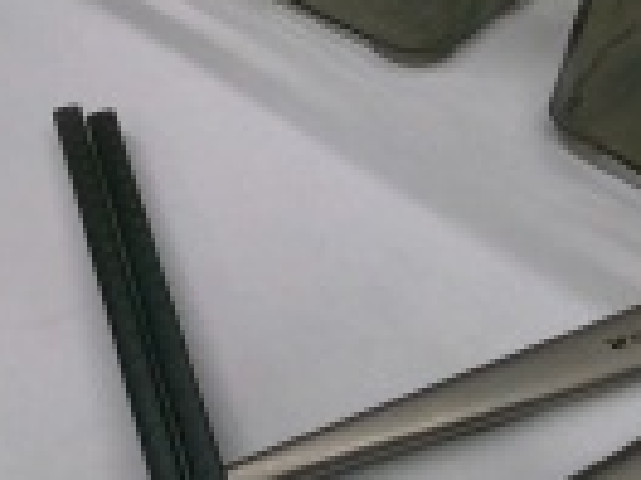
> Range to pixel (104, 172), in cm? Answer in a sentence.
The z-distance from the camera to pixel (104, 172) is 20.9 centimetres.
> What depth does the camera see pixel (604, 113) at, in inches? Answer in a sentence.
Pixel (604, 113) is at a depth of 8.6 inches.
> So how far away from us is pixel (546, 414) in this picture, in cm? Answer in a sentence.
Seen from the camera, pixel (546, 414) lies at a depth of 18.3 centimetres.
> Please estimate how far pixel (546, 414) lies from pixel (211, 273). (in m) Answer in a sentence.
From pixel (546, 414) to pixel (211, 273) it is 0.062 metres.
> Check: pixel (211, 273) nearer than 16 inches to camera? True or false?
true
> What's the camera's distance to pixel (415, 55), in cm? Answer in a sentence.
Relative to the camera, pixel (415, 55) sits at a depth of 24.2 centimetres.
